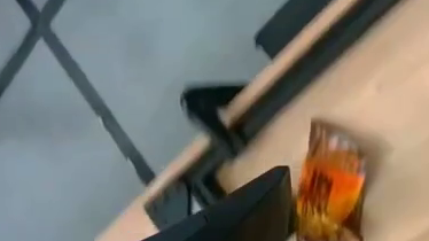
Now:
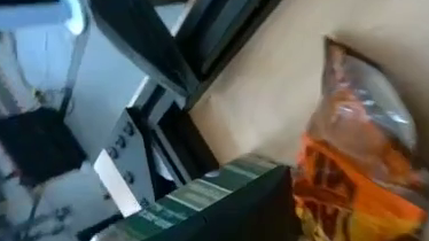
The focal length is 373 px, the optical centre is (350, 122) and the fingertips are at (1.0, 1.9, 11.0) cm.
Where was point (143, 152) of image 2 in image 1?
[185, 200]
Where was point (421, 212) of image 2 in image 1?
[362, 181]
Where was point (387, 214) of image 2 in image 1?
[347, 192]
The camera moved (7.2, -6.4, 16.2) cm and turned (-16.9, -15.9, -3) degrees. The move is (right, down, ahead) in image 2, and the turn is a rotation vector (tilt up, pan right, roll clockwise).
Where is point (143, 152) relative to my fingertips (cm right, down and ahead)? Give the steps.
Match in image 1: (185, 200)
Lens distortion: small
Without the rotation = (185, 200) rotated by (16.9, 15.9, 3) degrees = (299, 81)
Shift in x = 299 − 143 = 156 px
Pixels from centre = 299 − 350 = -51 px
Depth = (focal length × move right − pixels from centre × move ahead) ÷ shift = (373 × 7.2 − (-51) × 16.2) ÷ 156 = (2685.6 − (-826.2)) ÷ 156 = 3511.8 ÷ 156 = 22.5 cm
Right of the camera ≈ -12.6 cm
Down from the camera ≈ 1.8 cm
Offset = (right, down, depth) − fingertips = (-12.6, 1.8, 22.5) − (1.0, 1.9, 11.0) = (-13.6, -0.1, 11.5) cm
Would the fingertips close on that exact spot? no
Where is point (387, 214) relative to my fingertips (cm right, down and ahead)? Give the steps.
Match in image 1: (347, 192)
Lens distortion: small
Without the rotation = (347, 192) rotated by (16.9, 15.9, 3) degrees = (452, 83)
Shift in y = 83 − 214 = -131 px
Pixels from centre = 83 − 122 = -39 px
Depth = (focal length × move down − pixels from centre × move ahead) ÷ shift = (373 × (-6.4) − (-39) × 16.2) ÷ (-131) = (-2387.2 − (-631.8)) ÷ (-131) = -1755.4 ÷ (-131) = 13.4 cm
Right of the camera = (x − centre x) × depth ÷ focal length = (387 − 350) × 13.4 ÷ 373 = 1.3 cm
Down from the camera = (y − centre y) × depth ÷ focal length = (214 − 122) × 13.4 ÷ 373 = 3.3 cm
Offset = (right, down, depth) − fingertips = (1.3, 3.3, 13.4) − (1.0, 1.9, 11.0) = (0.3, 1.4, 2.4) cm
Would the fingertips close on that exact spot? no
